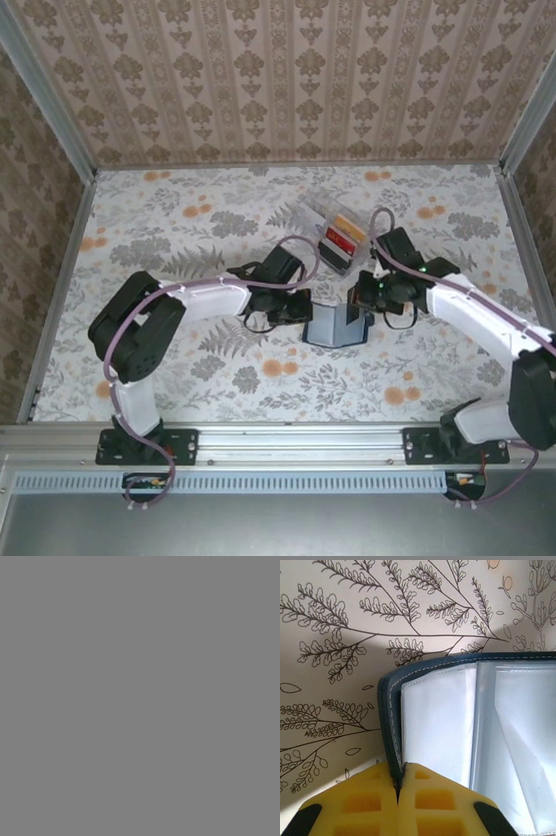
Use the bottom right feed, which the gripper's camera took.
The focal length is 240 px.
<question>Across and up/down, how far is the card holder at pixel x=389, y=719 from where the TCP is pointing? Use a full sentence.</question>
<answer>To center the card holder at pixel x=389, y=719 on the tool axis, the gripper moves 0.3 cm to the left and 2.8 cm up.</answer>
